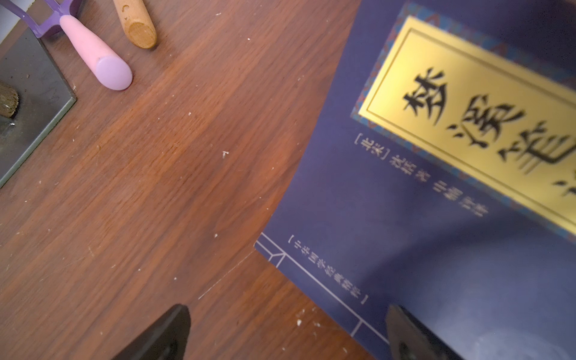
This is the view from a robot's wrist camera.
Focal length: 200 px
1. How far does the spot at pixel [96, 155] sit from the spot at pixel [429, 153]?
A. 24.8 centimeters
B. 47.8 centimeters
A
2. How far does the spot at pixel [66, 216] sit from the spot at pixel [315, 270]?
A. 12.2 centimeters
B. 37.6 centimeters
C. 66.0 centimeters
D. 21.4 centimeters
D
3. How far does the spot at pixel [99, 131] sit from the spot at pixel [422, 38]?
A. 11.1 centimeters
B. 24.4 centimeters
B
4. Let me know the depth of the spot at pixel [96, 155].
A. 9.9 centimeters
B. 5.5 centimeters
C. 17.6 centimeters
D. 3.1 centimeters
C
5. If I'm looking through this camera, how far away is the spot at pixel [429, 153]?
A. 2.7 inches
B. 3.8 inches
B
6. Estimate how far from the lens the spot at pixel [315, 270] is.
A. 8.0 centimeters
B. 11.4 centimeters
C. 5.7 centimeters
B
